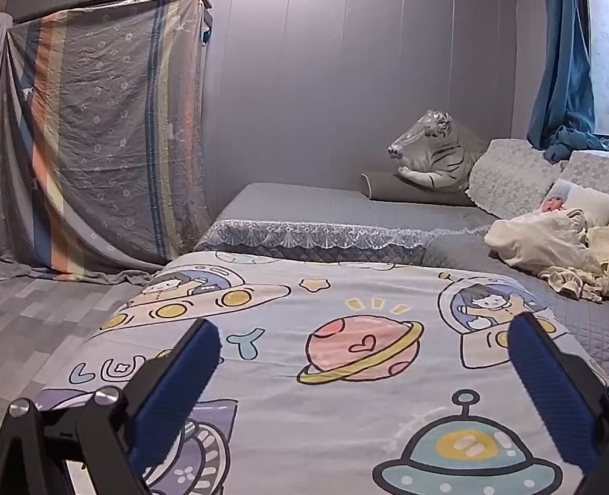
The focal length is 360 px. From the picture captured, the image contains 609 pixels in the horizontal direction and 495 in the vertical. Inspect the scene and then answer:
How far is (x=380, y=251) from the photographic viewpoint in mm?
1500

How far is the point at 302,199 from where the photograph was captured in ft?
6.52

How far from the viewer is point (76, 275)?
191.8 cm

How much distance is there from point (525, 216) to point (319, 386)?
1120 mm

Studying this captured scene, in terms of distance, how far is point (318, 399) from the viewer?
360mm

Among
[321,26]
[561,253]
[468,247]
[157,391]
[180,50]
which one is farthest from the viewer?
[321,26]

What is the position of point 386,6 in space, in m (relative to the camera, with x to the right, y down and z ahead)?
(0.510, -1.656, 2.021)

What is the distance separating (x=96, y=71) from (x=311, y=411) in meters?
2.10

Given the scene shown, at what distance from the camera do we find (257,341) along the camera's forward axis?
1.509 feet

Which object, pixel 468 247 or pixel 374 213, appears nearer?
pixel 468 247

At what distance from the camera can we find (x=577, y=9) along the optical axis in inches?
52.83

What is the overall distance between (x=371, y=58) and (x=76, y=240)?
7.304ft

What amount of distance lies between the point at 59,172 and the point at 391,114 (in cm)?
219.5

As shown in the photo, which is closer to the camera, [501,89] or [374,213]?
[374,213]

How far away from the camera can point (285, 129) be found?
2.29 meters

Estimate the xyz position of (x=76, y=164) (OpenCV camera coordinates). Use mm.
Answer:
(-1369, -443, 1773)

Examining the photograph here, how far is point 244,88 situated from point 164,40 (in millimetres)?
704

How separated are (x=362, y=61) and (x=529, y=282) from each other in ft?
6.07

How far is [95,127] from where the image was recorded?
67.79 inches

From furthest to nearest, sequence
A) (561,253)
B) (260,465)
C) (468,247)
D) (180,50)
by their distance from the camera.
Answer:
(180,50)
(468,247)
(561,253)
(260,465)

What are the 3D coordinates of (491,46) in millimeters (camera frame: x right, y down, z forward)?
(1348, -1501, 2107)

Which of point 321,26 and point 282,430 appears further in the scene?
point 321,26

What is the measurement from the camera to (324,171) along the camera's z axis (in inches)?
93.94
